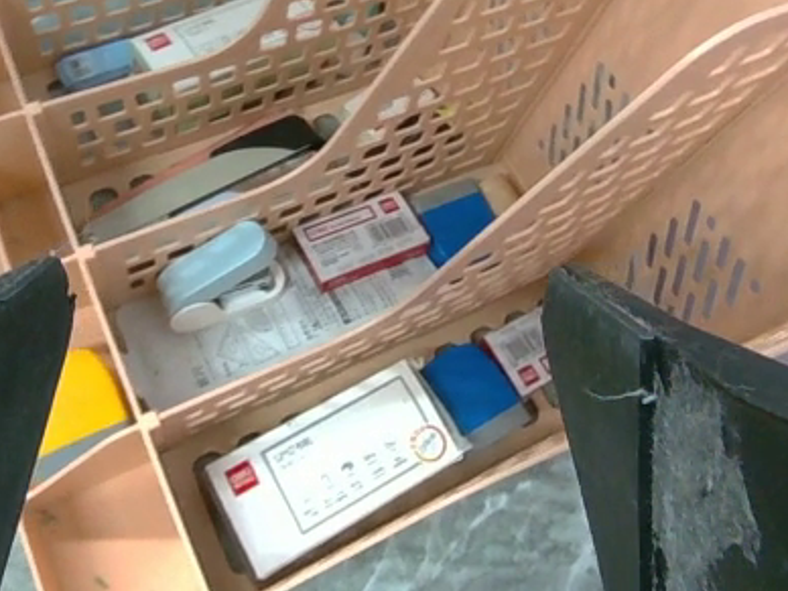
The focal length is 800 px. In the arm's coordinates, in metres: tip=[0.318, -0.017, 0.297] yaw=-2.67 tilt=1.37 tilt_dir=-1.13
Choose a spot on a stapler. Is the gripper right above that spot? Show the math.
Stapler: pixel (232, 275)
Going straight down, the gripper lands at: (251, 465)
Error right in the picture ≈ -0.015 m
Error up in the picture ≈ 0.088 m
Picture right, in the arm's axes = (cos(yaw), sin(yaw)) = (cos(-2.67), sin(-2.67)) = (-0.891, -0.454)
Picture up, in the arm's axes = (-sin(yaw), cos(yaw)) = (0.454, -0.891)
Move = error right × picture right + error up × picture up = -0.015 × (-0.891, -0.454) + 0.088 × (0.454, -0.891) = (0.053, -0.072) m
Target = tip + move = (0.318, -0.017) + (0.053, -0.072) = (0.371, -0.089) m
Length of the move = √(0.053² + (-0.072)²) = 0.089 m
Lined up (within 0.02 m)? 0.089 ≥ 0.02, so no
